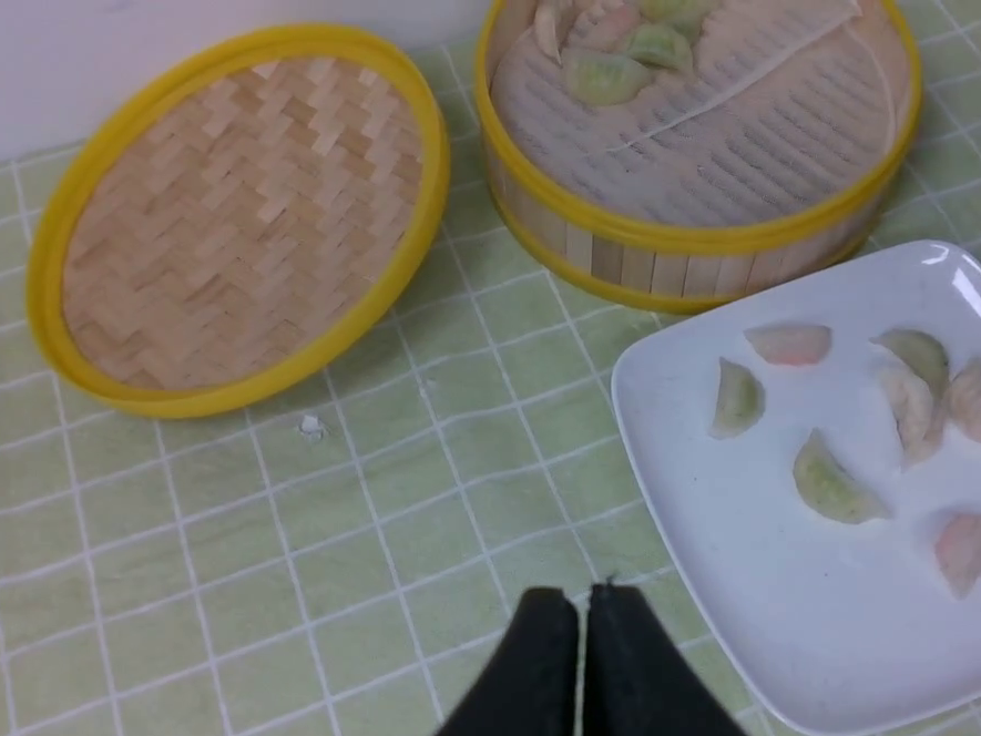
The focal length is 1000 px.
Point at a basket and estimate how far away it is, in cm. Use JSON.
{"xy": [237, 228], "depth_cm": 59.8}
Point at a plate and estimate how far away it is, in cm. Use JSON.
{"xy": [852, 641], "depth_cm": 49.0}
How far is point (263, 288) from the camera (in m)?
0.569
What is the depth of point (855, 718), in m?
0.467
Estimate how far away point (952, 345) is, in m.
0.566
